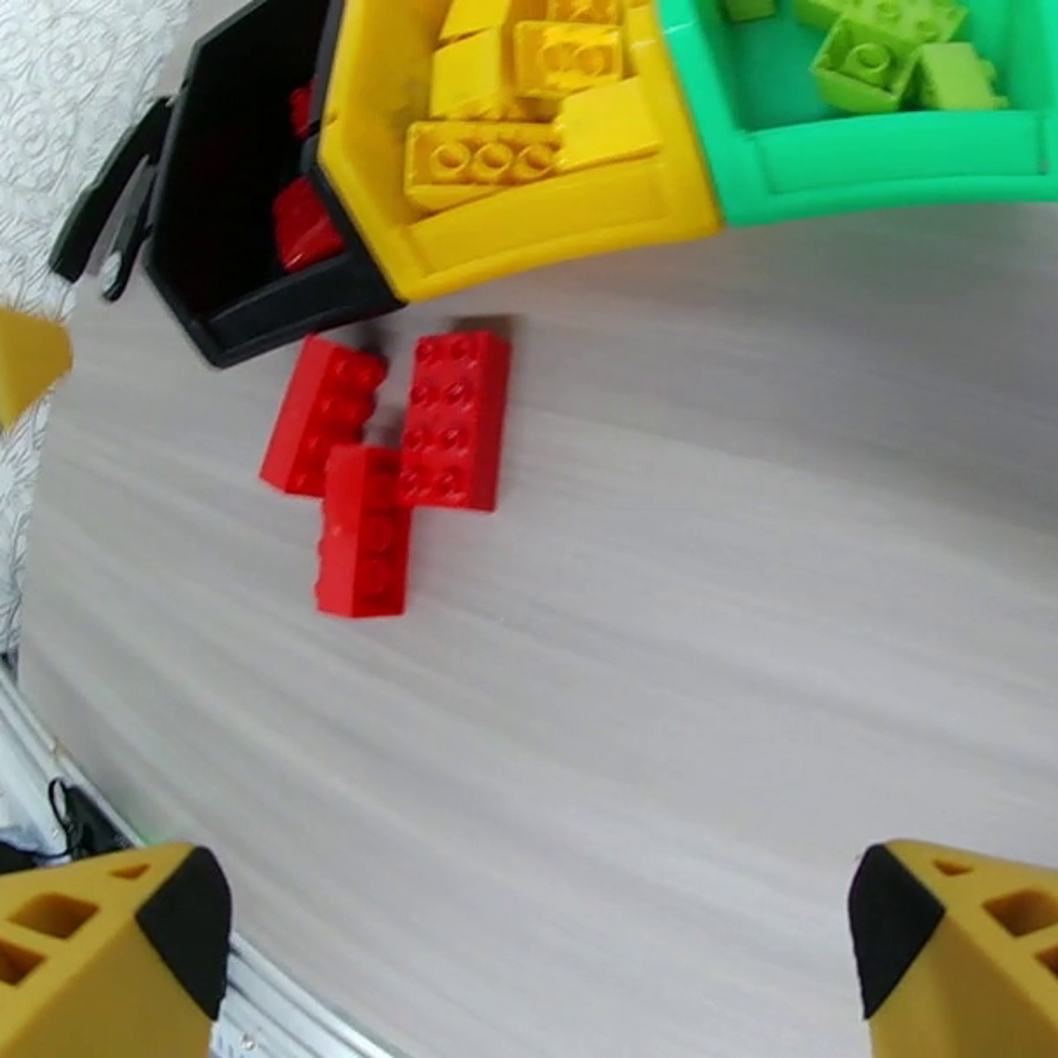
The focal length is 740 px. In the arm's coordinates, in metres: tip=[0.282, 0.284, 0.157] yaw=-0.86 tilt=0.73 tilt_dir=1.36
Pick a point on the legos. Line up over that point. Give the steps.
Legos: at (453, 418)
Going straight down, the gripper lands at: (782, 726)
Error right in the image ≈ -0.108 m
Error up in the image ≈ 0.105 m
Image right, in the arm's axes = (cos(yaw), sin(yaw)) = (cos(-0.86), sin(-0.86)) = (0.652, -0.758)
Image up, in the arm's axes = (-sin(yaw), cos(yaw)) = (0.758, 0.652)
Move = error right * image right + error up * image up = -0.108 * (0.652, -0.758) + 0.105 * (0.758, 0.652) = (0.009, 0.150) m
Goal = tip + move = (0.282, 0.284) + (0.009, 0.150) = (0.291, 0.434) m
Length of the move = sqrt(0.009^2 + 0.150^2) = 0.150 m
Lined up before moving (within 0.02 m)? 0.150 >= 0.02, so no
